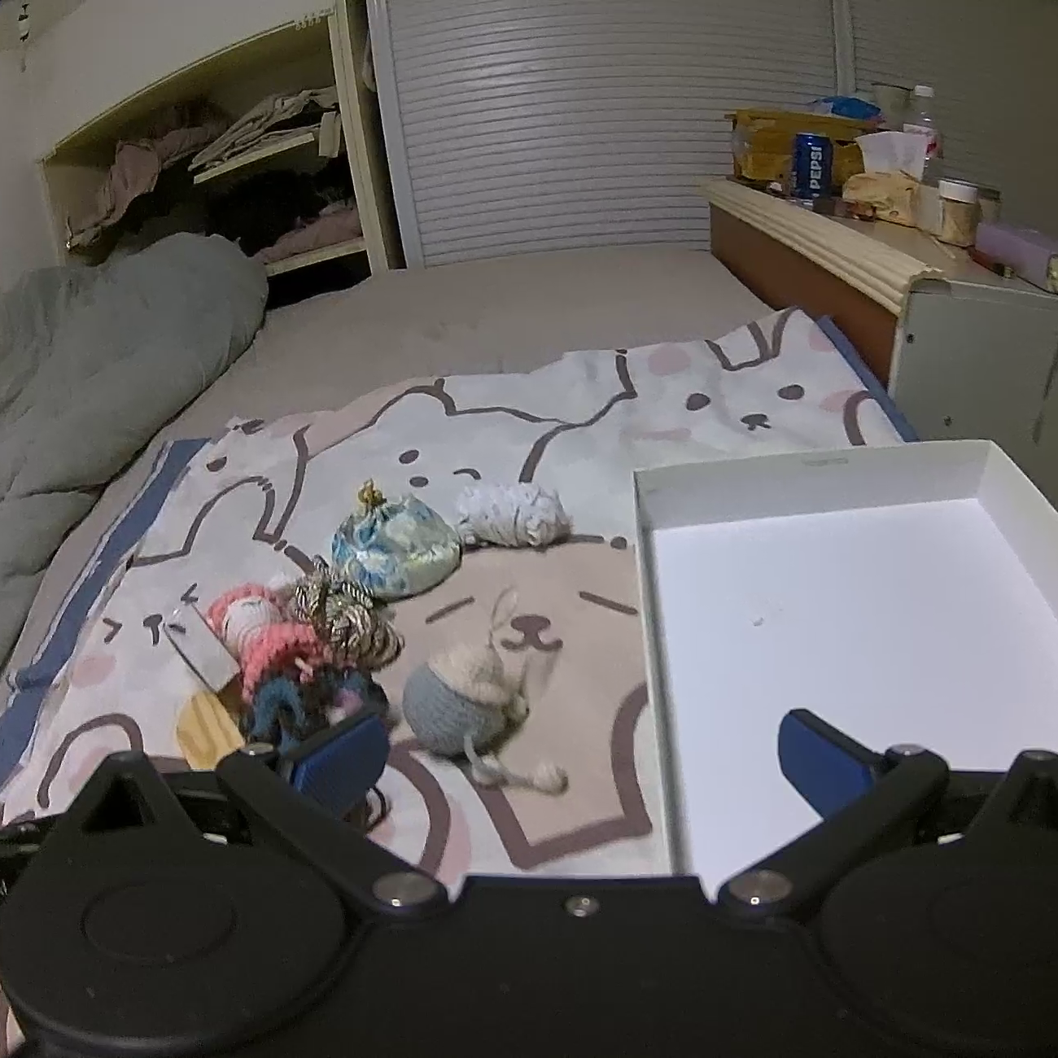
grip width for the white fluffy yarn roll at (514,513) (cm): 4
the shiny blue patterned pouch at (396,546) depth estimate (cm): 40
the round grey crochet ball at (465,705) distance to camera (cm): 28
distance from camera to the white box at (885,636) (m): 0.31
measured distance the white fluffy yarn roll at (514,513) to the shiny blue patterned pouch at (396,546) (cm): 8
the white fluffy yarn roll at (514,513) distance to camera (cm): 40
